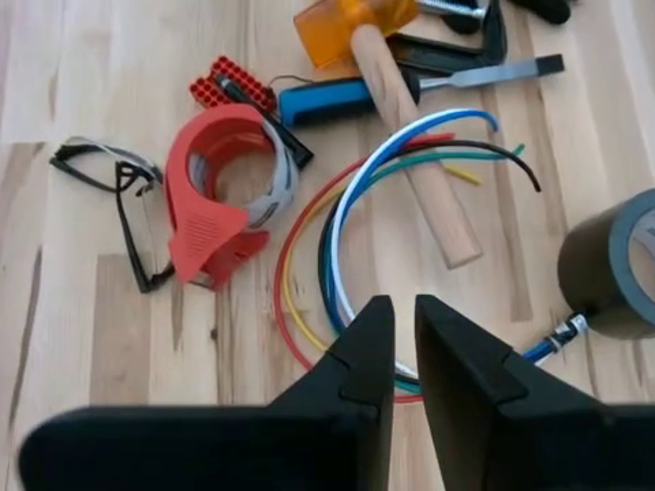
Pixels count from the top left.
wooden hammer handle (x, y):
(438, 210)
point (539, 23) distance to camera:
41.8 centimeters
